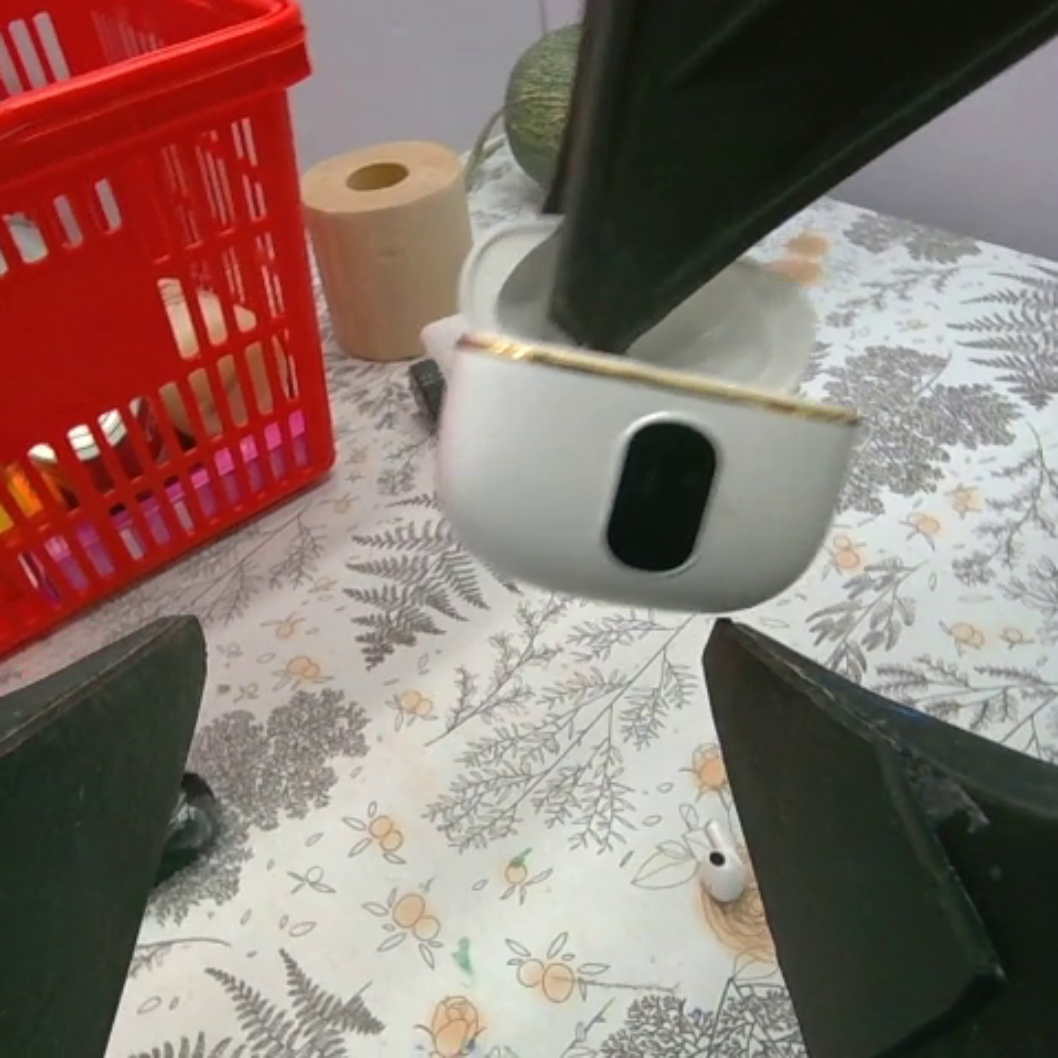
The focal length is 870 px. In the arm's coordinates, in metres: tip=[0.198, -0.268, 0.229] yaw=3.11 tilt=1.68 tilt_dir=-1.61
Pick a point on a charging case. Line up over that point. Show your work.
Charging case: at (660, 474)
Spot straight below the gripper: (511, 1030)
Gap right in the picture ≈ 0.029 m
Gap up in the picture ≈ -0.017 m, ignoring height (the point only appears above the landing spot because of the viewpoint)
Picture right, in the arm's axes = (cos(yaw), sin(yaw)) = (cos(3.11), sin(3.11)) = (-1.000, 0.032)
Picture up, in the arm's axes = (-sin(yaw), cos(yaw)) = (-0.032, -1.000)
Move = gap right × picture right + gap up × picture up = 0.029 × (-1.000, 0.032) + (-0.017) × (-0.032, -1.000) = (-0.028, 0.018) m
New position = tip + move = (0.198, -0.268) + (-0.028, 0.018) = (0.170, -0.250) m
Length of the move = √((-0.028)² + 0.018²) = 0.033 m
Lined up before moving (within 0.02 m)? 0.033 ≥ 0.02, so no
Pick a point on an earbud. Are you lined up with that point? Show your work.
Earbud: at (724, 871)
Spot straight below the gripper: (511, 1030)
Gap right in the picture ≈ 0.080 m
Gap up in the picture ≈ 0.048 m
Picture right, in the arm's axes = (cos(yaw), sin(yaw)) = (cos(3.11), sin(3.11)) = (-1.000, 0.032)
Picture up, in the arm's axes = (-sin(yaw), cos(yaw)) = (-0.032, -1.000)
Move = gap right × picture right + gap up × picture up = 0.080 × (-1.000, 0.032) + 0.048 × (-0.032, -1.000) = (-0.082, -0.045) m
New position = tip + move = (0.198, -0.268) + (-0.082, -0.045) = (0.116, -0.313) m
Length of the move = √((-0.082)² + (-0.045)²) = 0.094 m
Lined up (within 0.02 m)? 0.094 ≥ 0.02, so no
